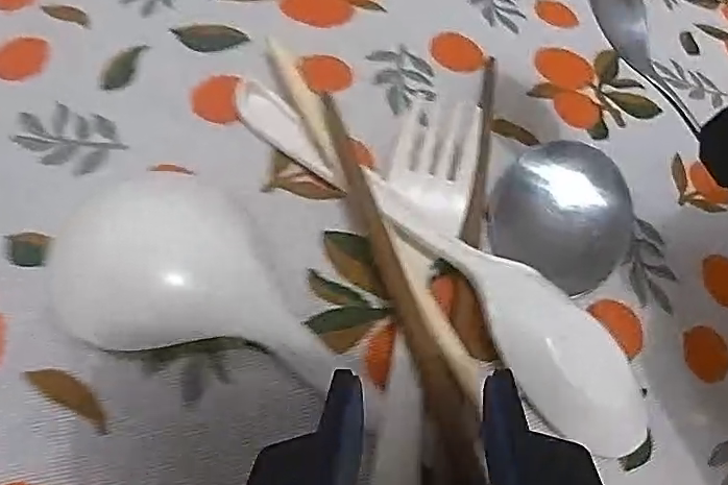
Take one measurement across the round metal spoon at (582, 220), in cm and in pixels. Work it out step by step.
True size ~ 4.4 cm
Endpoints: (501, 175), (630, 248)
Apparent size = sqrt((630 - 501)**2 + (248 - 175)**2) = 148 px
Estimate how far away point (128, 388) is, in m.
0.136
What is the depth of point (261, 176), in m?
0.180
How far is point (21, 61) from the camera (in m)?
0.180
